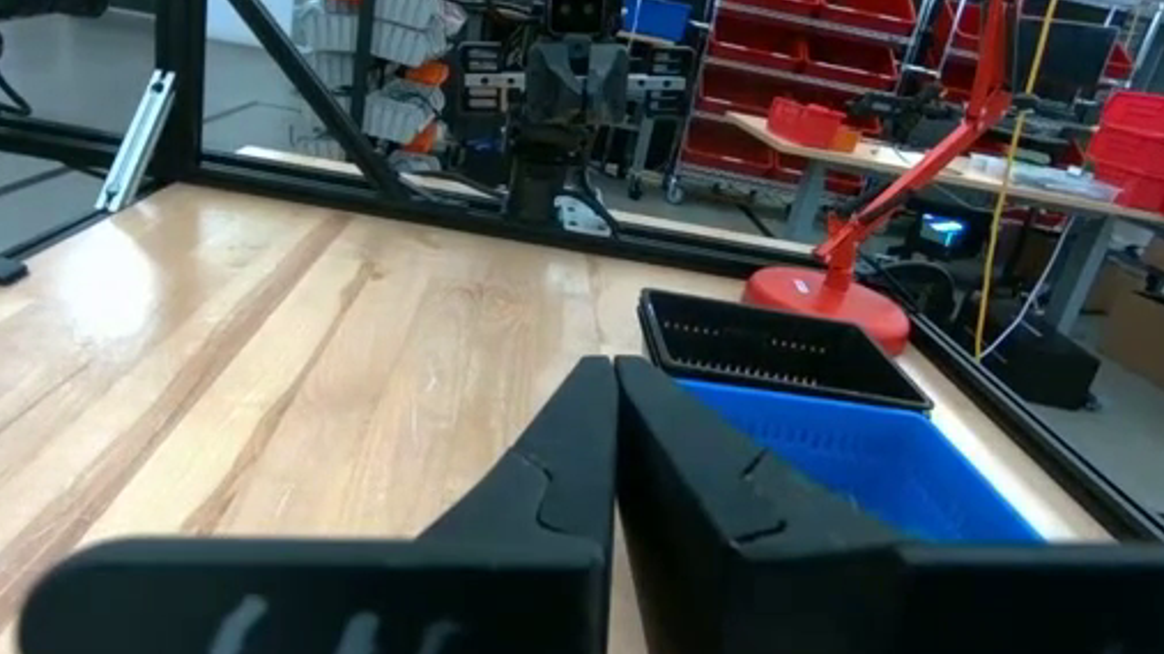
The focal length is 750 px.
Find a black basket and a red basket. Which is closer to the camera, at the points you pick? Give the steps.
Black basket: at (730, 344), depth ~ 50.1 cm
Red basket: at (863, 1), depth ~ 355.7 cm
Compare the depths: 50.1 < 355.7
Closer: black basket
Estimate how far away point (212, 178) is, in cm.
73.6
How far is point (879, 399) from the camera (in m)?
0.397
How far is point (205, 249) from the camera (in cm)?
59.2
